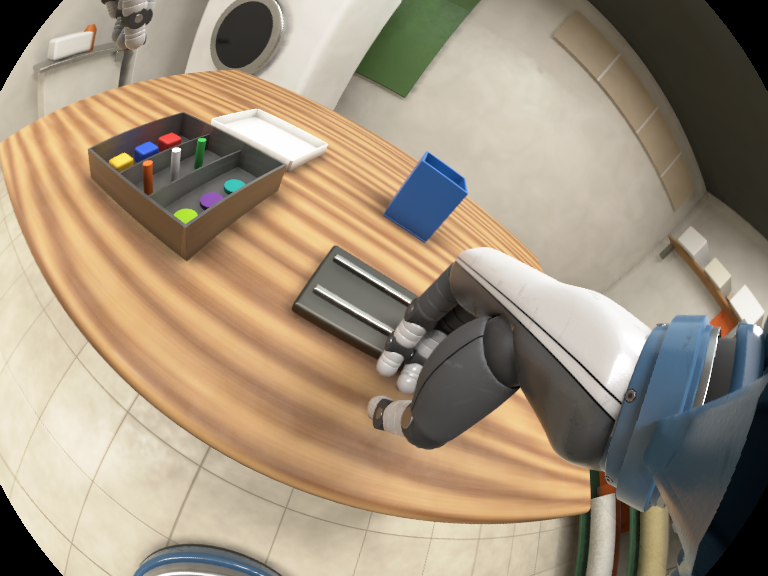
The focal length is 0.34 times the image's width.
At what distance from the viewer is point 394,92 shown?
185.7cm

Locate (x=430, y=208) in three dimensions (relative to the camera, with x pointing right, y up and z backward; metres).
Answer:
(0.085, 0.145, -0.454)

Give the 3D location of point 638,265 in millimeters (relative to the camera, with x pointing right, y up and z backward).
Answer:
(3162, 280, -2115)

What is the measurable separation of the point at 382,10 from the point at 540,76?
4.595ft

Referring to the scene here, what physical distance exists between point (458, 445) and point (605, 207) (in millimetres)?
2981

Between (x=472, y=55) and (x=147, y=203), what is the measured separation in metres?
2.473

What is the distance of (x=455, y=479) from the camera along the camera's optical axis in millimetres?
235

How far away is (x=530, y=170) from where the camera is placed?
200.6cm

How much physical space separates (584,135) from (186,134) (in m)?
2.797

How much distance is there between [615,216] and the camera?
6.389 ft

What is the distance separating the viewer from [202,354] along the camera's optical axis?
18.8 centimetres

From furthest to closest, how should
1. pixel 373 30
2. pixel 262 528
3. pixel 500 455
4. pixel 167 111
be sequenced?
pixel 373 30
pixel 262 528
pixel 167 111
pixel 500 455

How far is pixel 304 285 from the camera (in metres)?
0.297

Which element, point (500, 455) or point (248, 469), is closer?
point (500, 455)

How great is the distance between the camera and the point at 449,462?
0.809 ft

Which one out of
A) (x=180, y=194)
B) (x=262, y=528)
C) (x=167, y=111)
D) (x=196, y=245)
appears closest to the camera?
(x=196, y=245)

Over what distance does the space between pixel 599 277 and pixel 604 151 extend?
155.6 centimetres

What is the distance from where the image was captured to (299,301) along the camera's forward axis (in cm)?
25.9

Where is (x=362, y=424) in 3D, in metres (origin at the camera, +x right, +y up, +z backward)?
(-0.021, -0.134, -0.231)

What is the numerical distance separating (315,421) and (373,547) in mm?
1033

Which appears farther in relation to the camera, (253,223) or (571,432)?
(253,223)

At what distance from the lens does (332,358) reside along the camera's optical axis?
0.260m

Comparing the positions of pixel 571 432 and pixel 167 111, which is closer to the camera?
pixel 571 432
